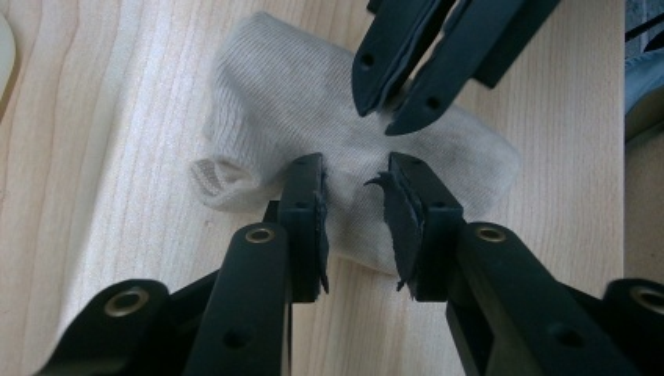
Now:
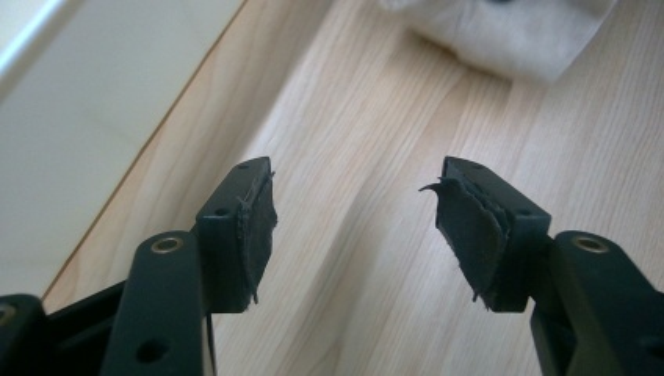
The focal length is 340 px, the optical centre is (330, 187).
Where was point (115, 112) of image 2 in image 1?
out of view
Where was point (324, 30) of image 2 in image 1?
[104, 209]
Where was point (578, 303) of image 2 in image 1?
on the gripper
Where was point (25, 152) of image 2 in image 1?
out of view
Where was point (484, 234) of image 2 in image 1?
on the gripper
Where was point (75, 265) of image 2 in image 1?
out of view
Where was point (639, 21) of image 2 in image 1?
[510, 80]
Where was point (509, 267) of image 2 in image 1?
on the gripper
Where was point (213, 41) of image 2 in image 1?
out of view
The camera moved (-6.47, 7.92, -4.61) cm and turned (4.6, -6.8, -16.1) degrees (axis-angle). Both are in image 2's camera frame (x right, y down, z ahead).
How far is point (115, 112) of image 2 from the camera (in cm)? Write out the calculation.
Same point in image 1: out of view, so can't triangulate
Depth by eye ≈ 12.8 cm
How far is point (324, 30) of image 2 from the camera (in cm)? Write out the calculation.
Same point in image 1: (104, 209)
Lens distortion: small
With the camera's turn undone = (104, 209) rotated by (-4.6, 6.8, 16.1) degrees = (156, 180)
Parallax in x = 156 - 324 = -168 px
Pixels from centre = 156 - 330 = -174 px
Depth = (focal length × move right - pixels from centre × move ahead) / parallax = (340 × (-6.47) - (-174) × (-4.61)) / (-168) = (-2199.8 - 802.14) / (-168) = -3001.94 / (-168) = 17.9 cm
